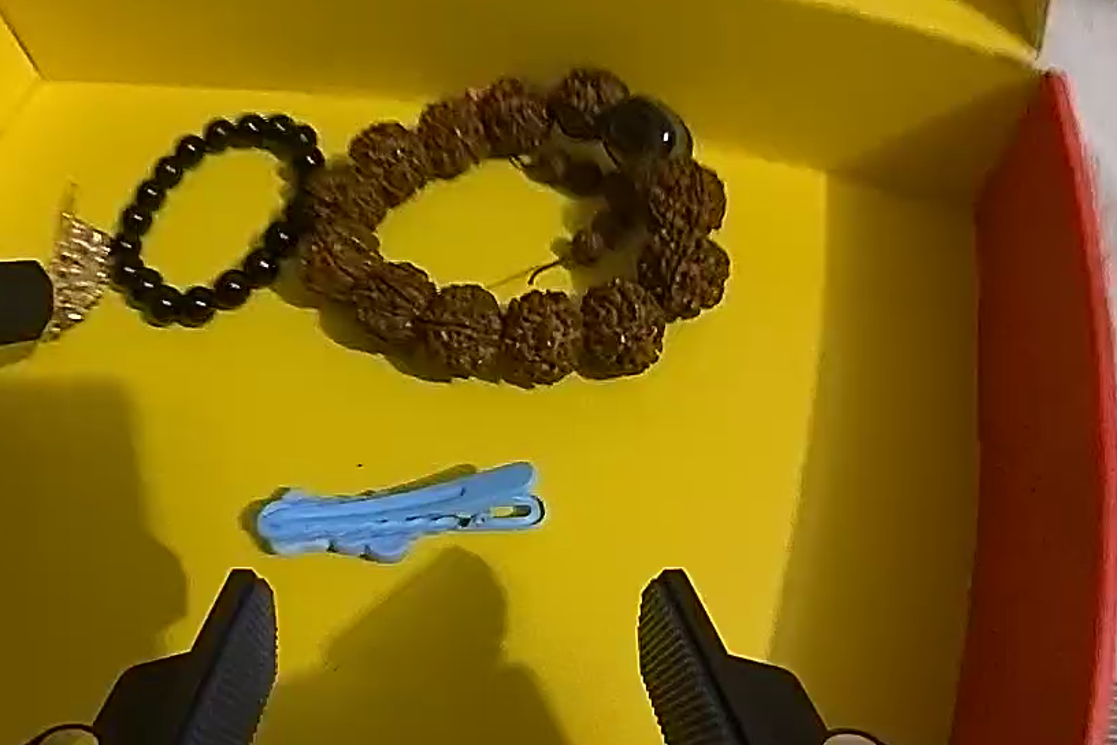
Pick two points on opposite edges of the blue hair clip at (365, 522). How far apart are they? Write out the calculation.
Physical size ≈ 6.0 cm
Opposite edges: (254, 536), (543, 502)
Apparent size = √((543 − 254)² + (536 − 502)²) = 291 px
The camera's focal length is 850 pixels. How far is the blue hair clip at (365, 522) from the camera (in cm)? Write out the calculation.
Depth = focal length × physical size ÷ apparent size = 850 × 6.0 ÷ 291 = 17.5 cm
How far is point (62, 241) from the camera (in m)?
0.229
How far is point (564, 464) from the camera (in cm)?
17.9
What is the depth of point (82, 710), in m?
0.167
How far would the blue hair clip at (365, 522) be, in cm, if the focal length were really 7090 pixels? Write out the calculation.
Depth = focal length × physical size ÷ apparent size = 7090 × 6.0 ÷ 291 = 146.2 cm
